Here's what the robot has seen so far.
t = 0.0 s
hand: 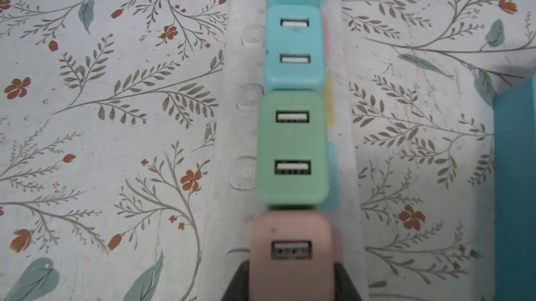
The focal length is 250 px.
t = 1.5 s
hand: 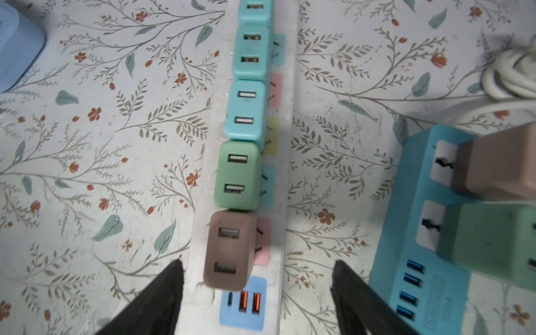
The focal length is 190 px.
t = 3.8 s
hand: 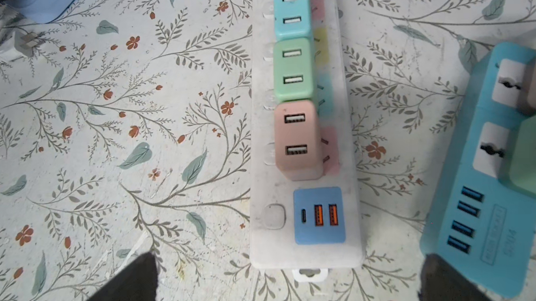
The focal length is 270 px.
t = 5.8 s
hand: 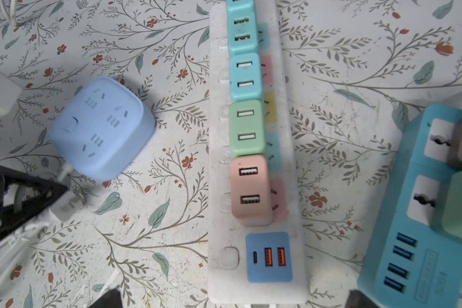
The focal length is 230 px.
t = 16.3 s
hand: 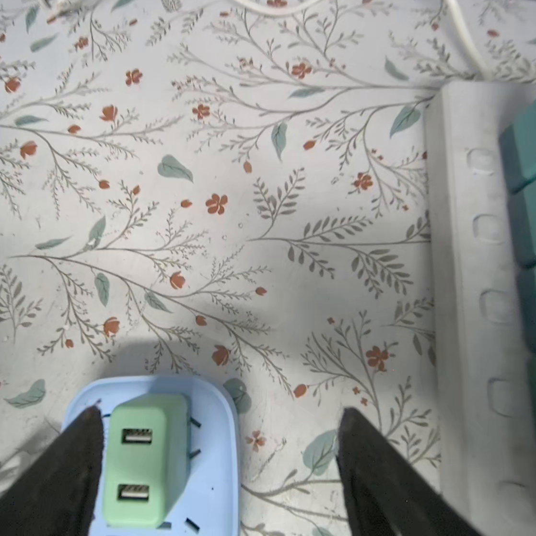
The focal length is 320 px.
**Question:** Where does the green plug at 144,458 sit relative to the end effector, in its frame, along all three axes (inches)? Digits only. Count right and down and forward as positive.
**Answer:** (-1.1, 1.6, 0.6)

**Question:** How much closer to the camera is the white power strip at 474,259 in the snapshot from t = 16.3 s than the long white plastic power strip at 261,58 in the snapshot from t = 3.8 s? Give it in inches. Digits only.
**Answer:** 2.0

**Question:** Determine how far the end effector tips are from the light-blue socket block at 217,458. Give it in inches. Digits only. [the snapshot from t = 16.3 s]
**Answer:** 3.5

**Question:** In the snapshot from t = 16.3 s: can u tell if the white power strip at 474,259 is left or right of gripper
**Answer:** right

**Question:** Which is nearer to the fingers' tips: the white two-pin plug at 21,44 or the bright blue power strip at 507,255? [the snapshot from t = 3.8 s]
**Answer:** bright blue power strip

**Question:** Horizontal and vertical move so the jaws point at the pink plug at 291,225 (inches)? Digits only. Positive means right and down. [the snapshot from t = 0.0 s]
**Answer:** (0.0, -1.1)

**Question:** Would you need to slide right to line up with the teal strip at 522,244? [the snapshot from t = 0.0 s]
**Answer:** yes

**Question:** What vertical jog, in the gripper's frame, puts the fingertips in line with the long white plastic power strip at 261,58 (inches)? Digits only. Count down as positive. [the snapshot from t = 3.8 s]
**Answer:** -1.0

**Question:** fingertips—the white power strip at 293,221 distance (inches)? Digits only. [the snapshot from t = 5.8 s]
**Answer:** 3.9

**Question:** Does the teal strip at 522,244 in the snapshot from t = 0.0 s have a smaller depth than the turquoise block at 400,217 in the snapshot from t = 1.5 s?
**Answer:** yes

